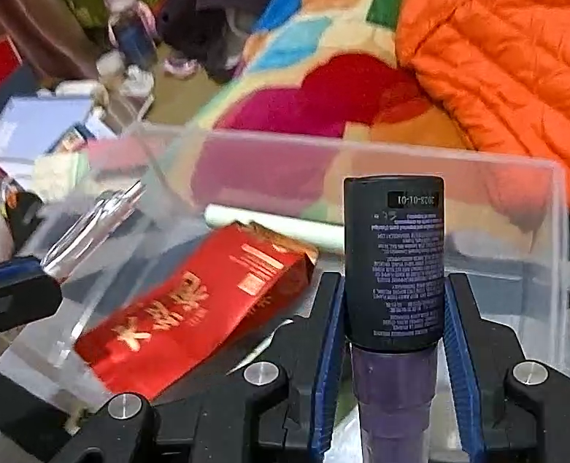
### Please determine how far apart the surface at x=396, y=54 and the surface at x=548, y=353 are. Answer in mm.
470 millimeters

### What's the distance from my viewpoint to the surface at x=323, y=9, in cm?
63.6 centimeters

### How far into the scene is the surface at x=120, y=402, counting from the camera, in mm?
79 millimeters

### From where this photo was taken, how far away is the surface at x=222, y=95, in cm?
60.1 centimeters

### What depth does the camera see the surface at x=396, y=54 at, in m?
0.513 meters

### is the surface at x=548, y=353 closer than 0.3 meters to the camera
yes

